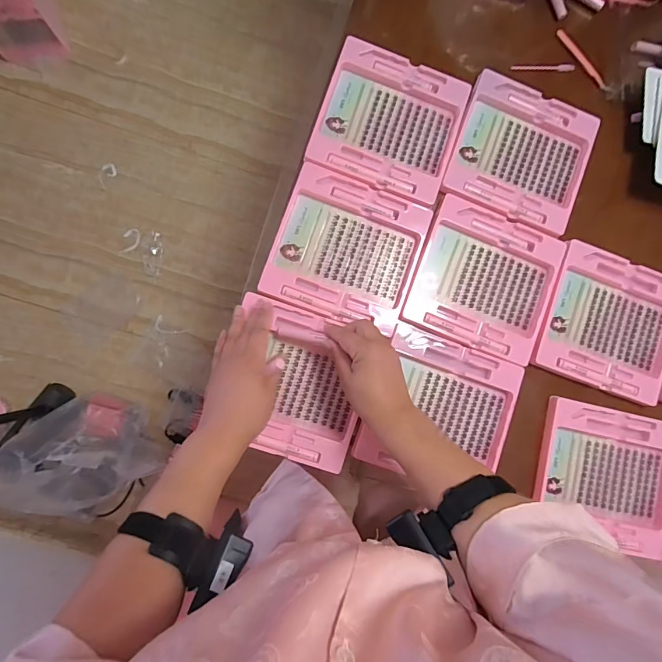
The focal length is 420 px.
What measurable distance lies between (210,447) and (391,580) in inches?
8.15

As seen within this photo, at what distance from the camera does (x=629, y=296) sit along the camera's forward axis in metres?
0.617

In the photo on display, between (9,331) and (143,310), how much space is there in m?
0.408

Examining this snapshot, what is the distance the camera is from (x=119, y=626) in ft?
1.040

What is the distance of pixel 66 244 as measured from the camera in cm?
133.4

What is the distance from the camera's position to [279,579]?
310 millimetres

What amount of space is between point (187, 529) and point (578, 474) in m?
0.528

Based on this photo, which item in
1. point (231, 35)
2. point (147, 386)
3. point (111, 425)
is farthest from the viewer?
point (231, 35)

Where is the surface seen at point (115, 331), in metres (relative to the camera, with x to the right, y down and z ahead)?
(-0.689, 0.003, 1.329)

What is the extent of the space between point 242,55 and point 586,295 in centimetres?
140.5

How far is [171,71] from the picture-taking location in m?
1.421

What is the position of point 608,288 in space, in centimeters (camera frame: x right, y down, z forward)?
(41.0, -6.3, 61.7)

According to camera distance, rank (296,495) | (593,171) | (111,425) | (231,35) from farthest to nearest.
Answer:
(231,35) > (111,425) > (593,171) > (296,495)

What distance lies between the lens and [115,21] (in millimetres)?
1419

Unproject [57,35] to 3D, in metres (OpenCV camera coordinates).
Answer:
(-0.837, -0.903, 1.274)

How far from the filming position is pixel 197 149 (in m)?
1.385

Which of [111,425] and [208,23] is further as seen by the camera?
[208,23]

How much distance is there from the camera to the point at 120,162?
1362 millimetres

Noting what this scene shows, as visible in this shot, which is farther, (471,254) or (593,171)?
(593,171)

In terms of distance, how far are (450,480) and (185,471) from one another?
0.253m

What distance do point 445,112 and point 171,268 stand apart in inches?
39.37

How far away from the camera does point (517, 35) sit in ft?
2.178

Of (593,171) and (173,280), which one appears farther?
(173,280)
